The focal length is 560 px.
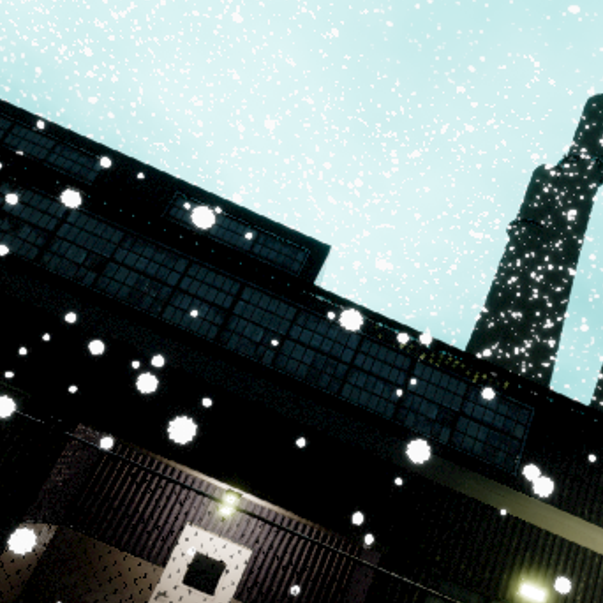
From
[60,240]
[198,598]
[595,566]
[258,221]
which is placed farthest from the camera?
[258,221]

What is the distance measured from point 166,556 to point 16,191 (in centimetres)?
811

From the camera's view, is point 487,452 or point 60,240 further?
point 60,240

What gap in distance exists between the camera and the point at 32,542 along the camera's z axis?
4.11m

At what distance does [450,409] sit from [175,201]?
941 centimetres

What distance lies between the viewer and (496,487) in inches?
414

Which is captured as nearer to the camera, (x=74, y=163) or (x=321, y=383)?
(x=321, y=383)

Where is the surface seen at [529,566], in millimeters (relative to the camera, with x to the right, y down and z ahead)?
(4352, 5070, 9977)

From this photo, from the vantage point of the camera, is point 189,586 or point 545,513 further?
point 189,586

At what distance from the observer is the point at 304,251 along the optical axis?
15.8 meters

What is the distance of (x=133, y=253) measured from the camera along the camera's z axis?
12.1m

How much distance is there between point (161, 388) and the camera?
1085cm

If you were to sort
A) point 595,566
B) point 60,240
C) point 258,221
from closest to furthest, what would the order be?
point 595,566 → point 60,240 → point 258,221

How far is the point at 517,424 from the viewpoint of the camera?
1119cm

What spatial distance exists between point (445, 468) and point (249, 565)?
15.1 feet

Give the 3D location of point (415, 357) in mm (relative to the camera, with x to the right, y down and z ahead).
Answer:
(2398, 1201, 11503)

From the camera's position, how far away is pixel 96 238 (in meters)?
12.1

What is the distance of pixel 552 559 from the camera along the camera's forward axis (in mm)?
10051

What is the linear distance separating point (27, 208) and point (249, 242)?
5.44 m

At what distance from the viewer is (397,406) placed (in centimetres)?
1116

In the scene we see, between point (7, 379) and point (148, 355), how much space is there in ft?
8.15

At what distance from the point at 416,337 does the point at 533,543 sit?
15.1ft

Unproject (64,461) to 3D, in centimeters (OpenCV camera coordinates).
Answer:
(-430, 298, 1055)
